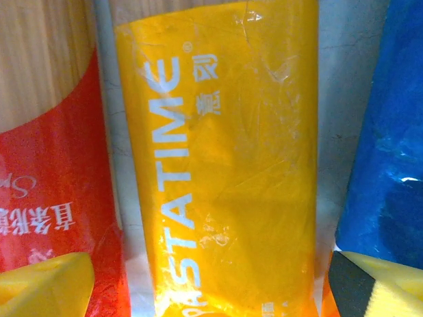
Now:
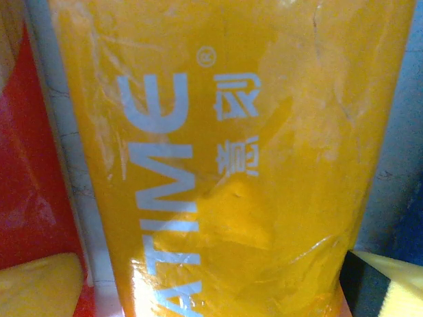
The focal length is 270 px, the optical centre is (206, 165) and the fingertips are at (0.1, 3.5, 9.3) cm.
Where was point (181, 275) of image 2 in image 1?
[179, 190]
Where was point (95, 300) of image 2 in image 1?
[125, 241]
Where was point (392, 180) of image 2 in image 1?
[343, 141]
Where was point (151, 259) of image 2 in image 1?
[161, 179]
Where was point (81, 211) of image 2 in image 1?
[117, 169]
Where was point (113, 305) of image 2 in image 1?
[138, 247]
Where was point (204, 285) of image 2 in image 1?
[193, 196]
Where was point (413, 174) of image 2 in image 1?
[358, 136]
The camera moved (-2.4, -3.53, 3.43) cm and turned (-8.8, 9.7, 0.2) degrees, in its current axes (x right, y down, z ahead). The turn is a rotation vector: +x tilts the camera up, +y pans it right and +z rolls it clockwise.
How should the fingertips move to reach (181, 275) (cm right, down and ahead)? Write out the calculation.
Match in image 1: (179, 190)
Lens distortion: small
With the camera's turn undone = (179, 190) rotated by (8.8, -9.7, -0.2) degrees = (132, 149)
Parallax in y = 149 - 275 = -126 px
Pixels from centre = 149 - 165 = -16 px
Depth = (focal length * move down - pixels from centre * move ahead) / parallax = (270 * (-3.53) - (-16) * 3.43) / (-126) = (-953.1 - (-54.88)) / (-126) = -898.22 / (-126) = 7.1 cm
Right of the camera = (x - centre x) * depth / focal length = (181 - 206) * 7.1 / 270 = -0.7 cm
Down from the camera = (y - centre y) * depth / focal length = (275 - 165) * 7.1 / 270 = 2.9 cm
From the fingertips = (right, down, depth) - fingertips = (-0.7, 2.9, 7.1) - (0.1, 3.5, 9.3) = (-0.8, -0.6, -2.2) cm
Between the fingers? maybe
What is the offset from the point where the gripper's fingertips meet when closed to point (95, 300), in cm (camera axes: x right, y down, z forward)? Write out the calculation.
Match in image 1: (125, 241)
Lens distortion: small
With the camera's turn undone = (125, 241) rotated by (8.8, -9.7, -0.2) degrees = (76, 202)
Parallax in y = 202 - 300 = -98 px
Pixels from centre = 202 - 165 = 37 px
Depth = (focal length * move down - pixels from centre * move ahead) / parallax = (270 * (-3.53) - 37 * 3.43) / (-98) = (-953.1 - 126.91) / (-98) = -1080.01 / (-98) = 11.0 cm
Right of the camera = (x - centre x) * depth / focal length = (95 - 206) * 11.0 / 270 = -4.5 cm
Down from the camera = (y - centre y) * depth / focal length = (300 - 165) * 11.0 / 270 = 5.5 cm
From the fingertips = (right, down, depth) - fingertips = (-4.5, 5.5, 11.0) - (0.1, 3.5, 9.3) = (-4.6, 2.0, 1.7) cm
Between the fingers? no
